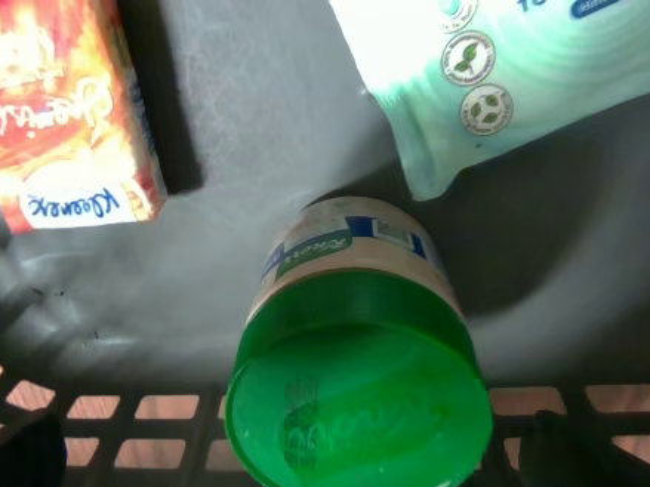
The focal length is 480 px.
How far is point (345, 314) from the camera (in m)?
0.109
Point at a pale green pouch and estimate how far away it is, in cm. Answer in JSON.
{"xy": [486, 71], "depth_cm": 13.5}
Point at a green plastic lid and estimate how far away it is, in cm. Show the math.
Position in the image: (359, 413)
Edge pixels: (230, 392), (484, 392)
Span in the image = 484 - 230 = 254 px
Actual span ≈ 6.0 cm
Distance = focal length × actual span / span in the image = 480 × 6.0 / 254 = 11.3 cm
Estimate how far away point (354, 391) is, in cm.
11.5
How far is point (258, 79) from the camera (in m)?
0.163
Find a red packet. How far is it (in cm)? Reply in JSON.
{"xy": [33, 54], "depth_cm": 13.8}
